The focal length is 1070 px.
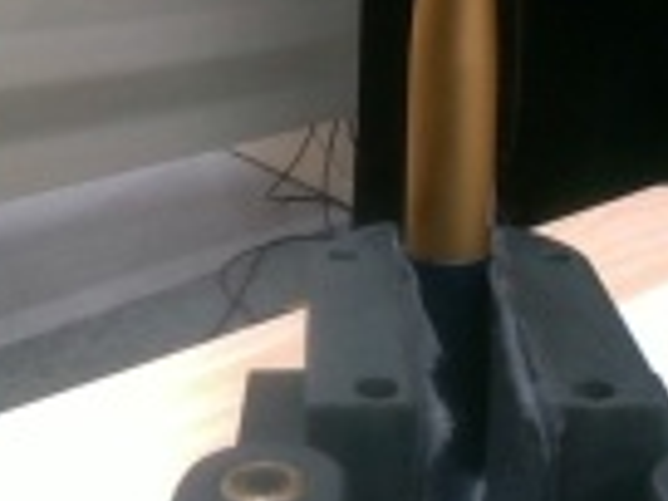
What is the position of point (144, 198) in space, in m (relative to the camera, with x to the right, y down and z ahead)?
(-0.362, -0.100, 2.040)

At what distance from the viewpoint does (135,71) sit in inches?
63.83

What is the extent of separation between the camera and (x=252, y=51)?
176.9 centimetres

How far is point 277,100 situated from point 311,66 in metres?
0.09

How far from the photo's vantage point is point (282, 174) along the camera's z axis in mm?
2143

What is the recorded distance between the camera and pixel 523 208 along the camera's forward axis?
5.351 feet

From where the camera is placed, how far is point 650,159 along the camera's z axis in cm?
147.4

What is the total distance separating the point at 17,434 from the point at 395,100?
1092mm

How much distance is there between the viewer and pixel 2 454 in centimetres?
38.2

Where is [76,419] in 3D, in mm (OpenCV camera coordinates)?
(-98, 64, 403)

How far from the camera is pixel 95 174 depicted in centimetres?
165.1

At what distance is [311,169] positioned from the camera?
6.920ft

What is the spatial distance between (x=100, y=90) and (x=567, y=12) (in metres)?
0.69

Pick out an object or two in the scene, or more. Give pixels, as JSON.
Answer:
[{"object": "gold pen", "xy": [449, 31]}]
